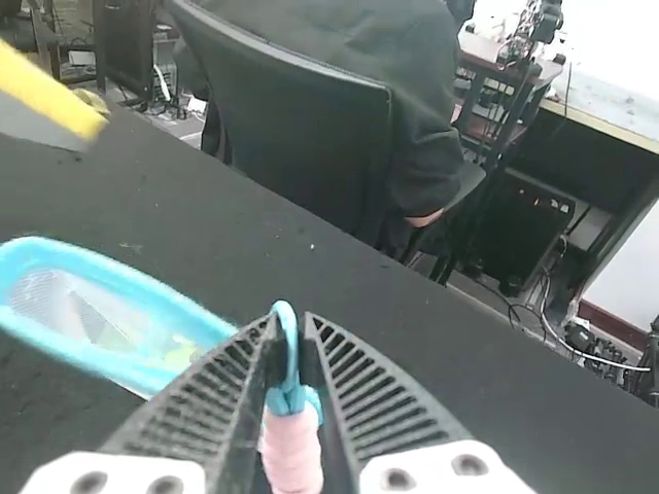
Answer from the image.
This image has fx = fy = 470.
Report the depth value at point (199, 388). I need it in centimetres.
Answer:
approximately 9.8 cm
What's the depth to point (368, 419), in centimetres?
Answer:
approximately 9.0 cm
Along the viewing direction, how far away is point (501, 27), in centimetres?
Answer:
approximately 132.4 cm
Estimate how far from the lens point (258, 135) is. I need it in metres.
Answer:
approximately 0.717 m
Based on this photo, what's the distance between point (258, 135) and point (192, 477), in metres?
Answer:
approximately 0.681 m
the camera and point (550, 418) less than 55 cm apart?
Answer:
yep
